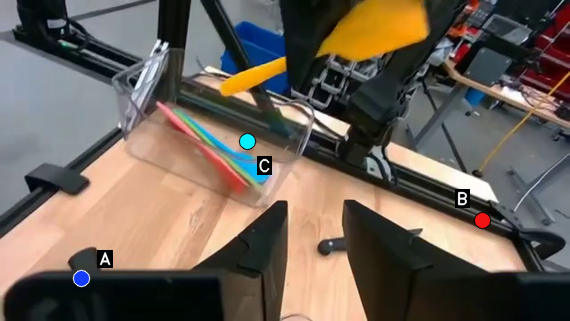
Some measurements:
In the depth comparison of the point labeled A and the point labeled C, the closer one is the point labeled A.
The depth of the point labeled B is 54.9cm.
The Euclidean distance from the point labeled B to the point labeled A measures 66.3cm.
